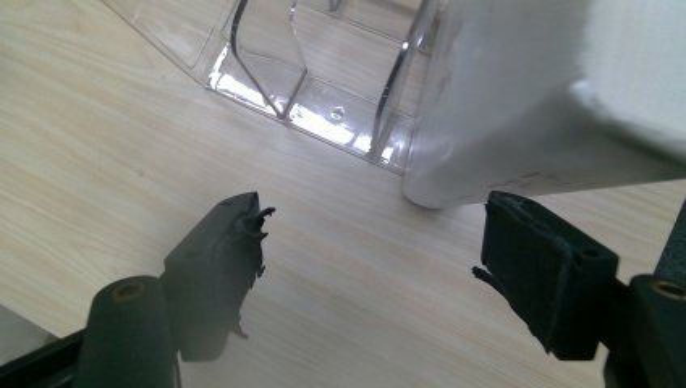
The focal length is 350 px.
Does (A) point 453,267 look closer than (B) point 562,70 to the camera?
No

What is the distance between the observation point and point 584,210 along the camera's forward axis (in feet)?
0.867

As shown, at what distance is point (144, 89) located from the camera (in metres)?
0.302

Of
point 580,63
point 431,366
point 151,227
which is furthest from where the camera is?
point 151,227

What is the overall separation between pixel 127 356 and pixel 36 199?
0.346 metres

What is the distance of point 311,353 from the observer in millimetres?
273

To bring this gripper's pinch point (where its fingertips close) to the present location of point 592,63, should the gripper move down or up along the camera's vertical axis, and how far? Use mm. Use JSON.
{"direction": "up", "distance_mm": 30}

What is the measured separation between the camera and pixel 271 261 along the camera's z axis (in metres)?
0.281

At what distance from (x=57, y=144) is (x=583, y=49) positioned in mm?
381

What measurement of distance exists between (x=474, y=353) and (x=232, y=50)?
1.022ft

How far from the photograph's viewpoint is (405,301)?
0.888 ft

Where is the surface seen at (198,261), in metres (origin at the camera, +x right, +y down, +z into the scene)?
(-0.028, 0.013, 0.068)

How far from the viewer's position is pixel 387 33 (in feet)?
0.948

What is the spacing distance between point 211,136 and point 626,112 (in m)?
0.284

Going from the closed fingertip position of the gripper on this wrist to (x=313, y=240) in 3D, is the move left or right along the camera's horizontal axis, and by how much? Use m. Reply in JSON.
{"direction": "left", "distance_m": 0.032}

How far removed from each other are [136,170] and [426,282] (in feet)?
0.840

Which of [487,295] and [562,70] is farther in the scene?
[487,295]

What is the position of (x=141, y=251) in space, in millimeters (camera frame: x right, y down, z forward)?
(-167, 48, 291)

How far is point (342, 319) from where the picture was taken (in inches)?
10.76

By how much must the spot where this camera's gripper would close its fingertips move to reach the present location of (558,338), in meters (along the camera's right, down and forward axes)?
(0.035, 0.023, -0.042)

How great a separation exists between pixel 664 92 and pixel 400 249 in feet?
0.727

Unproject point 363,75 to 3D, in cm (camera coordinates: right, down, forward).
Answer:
(1.7, -9.7, 28.8)

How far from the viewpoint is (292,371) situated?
27.3 centimetres

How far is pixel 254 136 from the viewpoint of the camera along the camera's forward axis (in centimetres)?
29.0

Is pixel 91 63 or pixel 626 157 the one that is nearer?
pixel 626 157

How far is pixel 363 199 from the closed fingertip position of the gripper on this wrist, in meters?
0.167

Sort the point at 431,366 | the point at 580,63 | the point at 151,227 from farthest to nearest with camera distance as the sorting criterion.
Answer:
the point at 151,227 → the point at 431,366 → the point at 580,63
